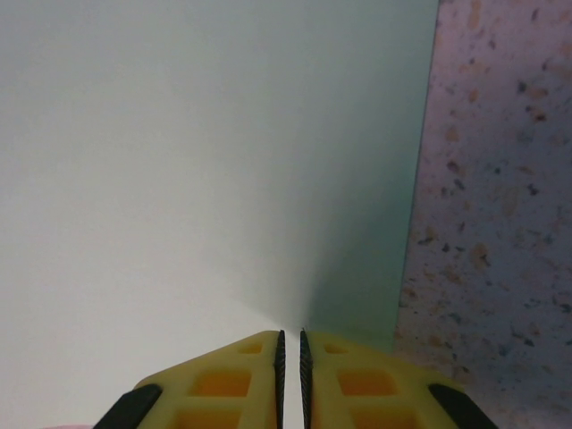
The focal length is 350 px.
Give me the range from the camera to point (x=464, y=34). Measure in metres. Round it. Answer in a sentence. The z-distance from the camera to point (x=464, y=34) is 0.07 m.
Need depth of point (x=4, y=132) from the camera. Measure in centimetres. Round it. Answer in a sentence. The distance from the camera to point (x=4, y=132) is 15 cm.
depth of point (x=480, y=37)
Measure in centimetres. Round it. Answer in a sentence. The distance from the camera to point (x=480, y=37) is 6 cm.
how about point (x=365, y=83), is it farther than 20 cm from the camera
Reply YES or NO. NO
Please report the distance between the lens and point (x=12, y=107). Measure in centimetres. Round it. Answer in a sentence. Measured from the camera, point (x=12, y=107) is 15 cm away.
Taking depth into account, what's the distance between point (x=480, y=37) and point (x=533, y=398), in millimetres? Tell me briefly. Straight-line distance, point (x=480, y=37) to point (x=533, y=398): 75 mm.
